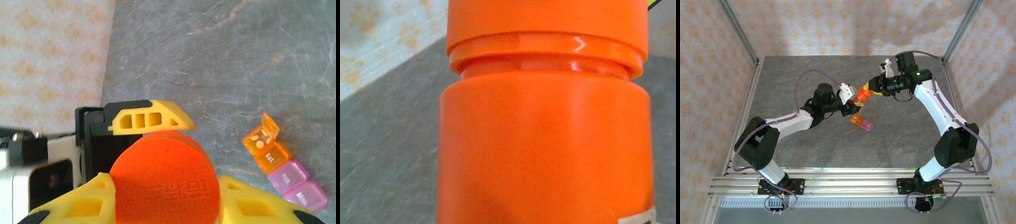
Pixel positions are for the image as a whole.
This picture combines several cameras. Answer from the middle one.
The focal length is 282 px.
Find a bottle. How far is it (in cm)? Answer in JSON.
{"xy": [543, 171], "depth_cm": 5.0}
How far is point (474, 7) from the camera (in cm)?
5.7
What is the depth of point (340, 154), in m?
0.375
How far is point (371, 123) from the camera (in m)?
0.421
